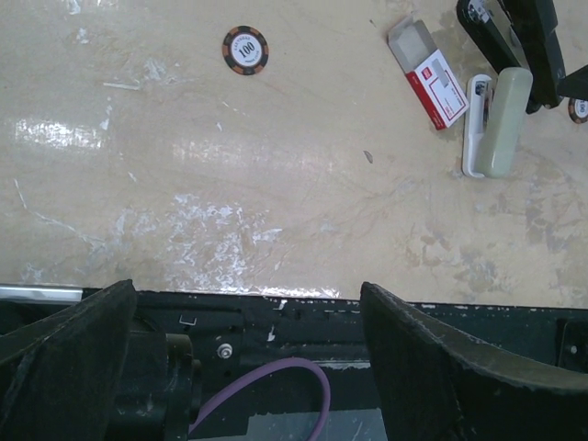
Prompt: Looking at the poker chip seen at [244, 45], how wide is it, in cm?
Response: around 4.0 cm

